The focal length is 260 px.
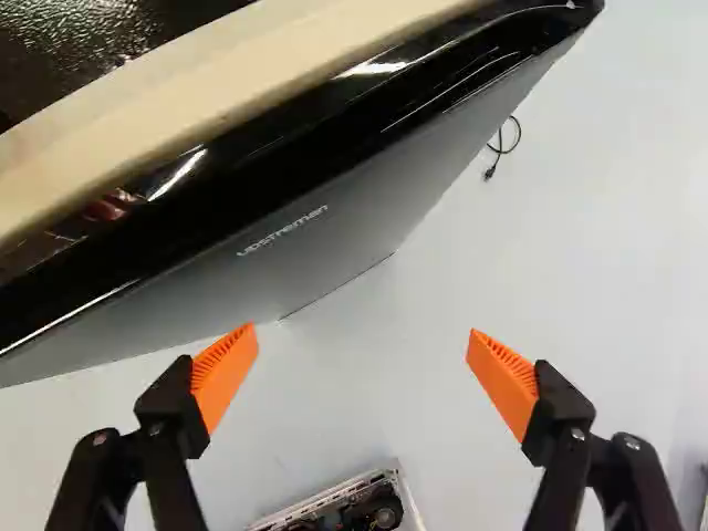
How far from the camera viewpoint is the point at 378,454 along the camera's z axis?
87.8cm

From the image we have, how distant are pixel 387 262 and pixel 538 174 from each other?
2.255 ft

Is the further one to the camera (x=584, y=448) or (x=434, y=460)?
(x=434, y=460)

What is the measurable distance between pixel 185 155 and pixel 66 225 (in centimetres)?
6.8

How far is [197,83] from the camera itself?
0.131m

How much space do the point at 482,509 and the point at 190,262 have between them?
116.7cm

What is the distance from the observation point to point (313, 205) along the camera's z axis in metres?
0.173

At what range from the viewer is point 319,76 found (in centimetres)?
13.6

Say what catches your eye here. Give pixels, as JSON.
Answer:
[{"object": "floor cord", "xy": [503, 144]}]

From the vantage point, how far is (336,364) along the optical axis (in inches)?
35.48

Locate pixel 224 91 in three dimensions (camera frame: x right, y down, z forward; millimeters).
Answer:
(-72, -96, 132)

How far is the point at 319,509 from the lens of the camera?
0.790 m

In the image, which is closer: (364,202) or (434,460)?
(364,202)

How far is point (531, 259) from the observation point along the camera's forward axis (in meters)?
0.982

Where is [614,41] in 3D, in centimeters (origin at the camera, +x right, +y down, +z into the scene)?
(108.9, -105.0, 109.2)

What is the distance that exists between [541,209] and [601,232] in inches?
9.77

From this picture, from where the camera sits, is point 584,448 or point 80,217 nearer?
point 584,448

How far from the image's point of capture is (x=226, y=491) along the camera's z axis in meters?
0.844
